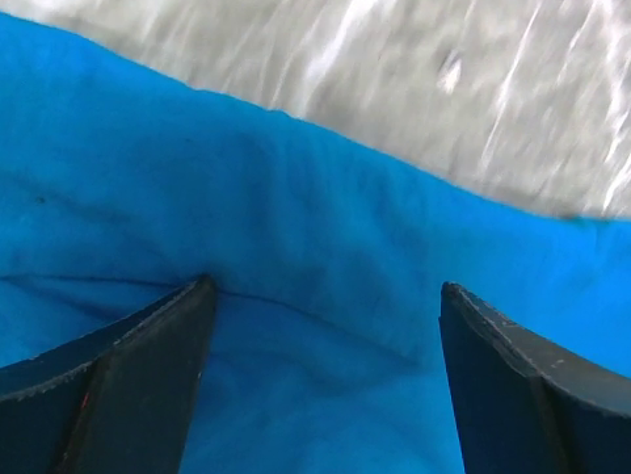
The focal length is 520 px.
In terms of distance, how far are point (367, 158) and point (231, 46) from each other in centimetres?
5.5

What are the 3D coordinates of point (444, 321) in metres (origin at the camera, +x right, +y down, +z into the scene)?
(0.036, 0.024, 0.143)

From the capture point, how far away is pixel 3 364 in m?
0.137

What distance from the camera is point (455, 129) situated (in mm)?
186

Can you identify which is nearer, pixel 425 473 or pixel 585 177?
pixel 425 473

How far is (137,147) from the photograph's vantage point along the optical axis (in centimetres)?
14.3

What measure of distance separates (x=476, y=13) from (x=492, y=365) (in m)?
0.139

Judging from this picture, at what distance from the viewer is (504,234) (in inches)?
7.68

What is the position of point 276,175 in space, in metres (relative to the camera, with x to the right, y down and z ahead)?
(-0.012, -0.019, 0.157)

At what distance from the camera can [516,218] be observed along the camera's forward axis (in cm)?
19.7

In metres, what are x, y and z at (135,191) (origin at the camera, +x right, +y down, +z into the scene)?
(-0.049, -0.013, 0.144)

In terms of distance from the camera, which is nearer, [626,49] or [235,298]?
[235,298]

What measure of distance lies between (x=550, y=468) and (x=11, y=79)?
143 mm

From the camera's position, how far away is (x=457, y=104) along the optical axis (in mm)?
185

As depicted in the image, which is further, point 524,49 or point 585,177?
point 585,177

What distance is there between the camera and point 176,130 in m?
0.145

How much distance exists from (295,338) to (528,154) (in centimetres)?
11.8

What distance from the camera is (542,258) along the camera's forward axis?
0.204 meters

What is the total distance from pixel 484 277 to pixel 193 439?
4.57 inches

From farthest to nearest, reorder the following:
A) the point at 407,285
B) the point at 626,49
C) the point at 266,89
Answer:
the point at 626,49
the point at 407,285
the point at 266,89

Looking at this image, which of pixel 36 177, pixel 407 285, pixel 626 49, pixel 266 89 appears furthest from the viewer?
pixel 626 49

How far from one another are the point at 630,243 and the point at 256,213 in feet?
0.595

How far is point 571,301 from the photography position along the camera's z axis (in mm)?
216
